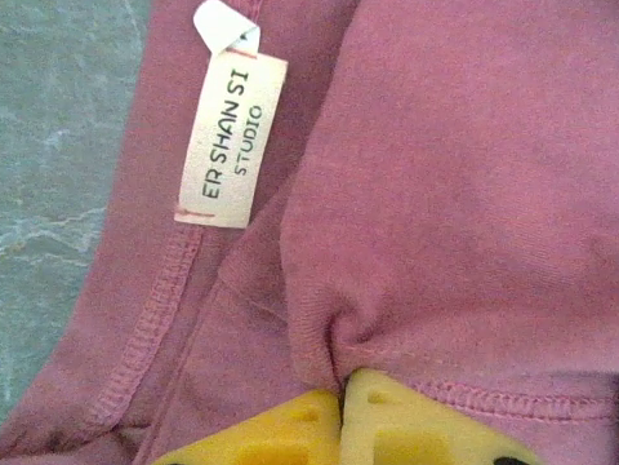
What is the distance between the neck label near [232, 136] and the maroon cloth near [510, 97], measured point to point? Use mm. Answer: It's about 61 millimeters.
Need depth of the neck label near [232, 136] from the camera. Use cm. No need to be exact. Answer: The depth is 11 centimeters.
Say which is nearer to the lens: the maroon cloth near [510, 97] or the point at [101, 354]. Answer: The maroon cloth near [510, 97], I think.
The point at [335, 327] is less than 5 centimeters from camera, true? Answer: no
